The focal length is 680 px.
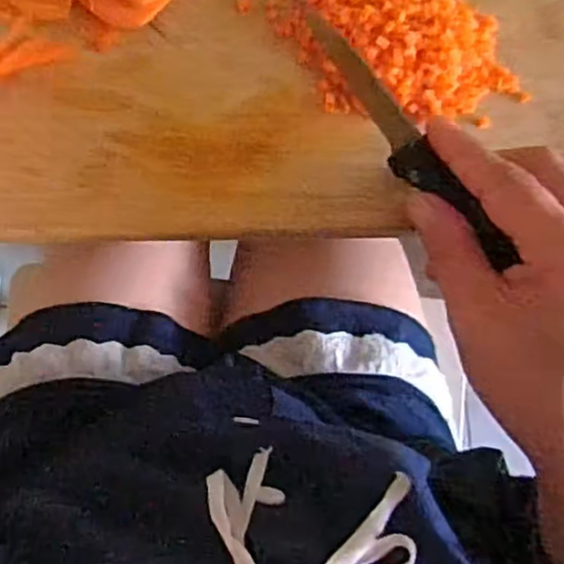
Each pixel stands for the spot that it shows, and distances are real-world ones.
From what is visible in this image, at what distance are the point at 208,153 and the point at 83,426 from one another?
237 millimetres

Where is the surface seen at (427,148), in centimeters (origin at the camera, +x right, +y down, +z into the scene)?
(5.6, -5.4, 28.2)

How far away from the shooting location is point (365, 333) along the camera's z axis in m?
0.54

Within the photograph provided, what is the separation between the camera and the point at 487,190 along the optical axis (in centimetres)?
26.0

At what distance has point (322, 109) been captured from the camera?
310mm

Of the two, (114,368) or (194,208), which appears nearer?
(194,208)

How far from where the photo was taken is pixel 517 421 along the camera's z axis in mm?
268

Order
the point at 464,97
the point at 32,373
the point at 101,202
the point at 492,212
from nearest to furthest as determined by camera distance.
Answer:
the point at 492,212 < the point at 101,202 < the point at 464,97 < the point at 32,373

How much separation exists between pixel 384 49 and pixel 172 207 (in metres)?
0.12

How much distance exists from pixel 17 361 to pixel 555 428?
0.37 meters

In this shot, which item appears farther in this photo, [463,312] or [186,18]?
[186,18]

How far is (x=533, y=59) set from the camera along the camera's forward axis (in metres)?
0.34

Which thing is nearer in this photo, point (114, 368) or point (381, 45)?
point (381, 45)

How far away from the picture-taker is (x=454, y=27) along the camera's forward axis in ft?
1.04

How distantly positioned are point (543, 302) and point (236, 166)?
0.433 feet

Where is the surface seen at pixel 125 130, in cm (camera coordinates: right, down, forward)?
(-7.0, -6.8, 29.5)

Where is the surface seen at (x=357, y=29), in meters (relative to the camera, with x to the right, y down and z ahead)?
(0.032, -0.113, 0.308)

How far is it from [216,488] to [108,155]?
0.15 m

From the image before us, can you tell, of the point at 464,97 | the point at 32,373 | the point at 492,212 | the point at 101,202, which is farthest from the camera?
the point at 32,373

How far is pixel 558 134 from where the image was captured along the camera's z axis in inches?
13.04

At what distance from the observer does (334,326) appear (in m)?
0.54

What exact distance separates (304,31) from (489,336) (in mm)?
155

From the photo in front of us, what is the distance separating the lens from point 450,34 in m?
0.31
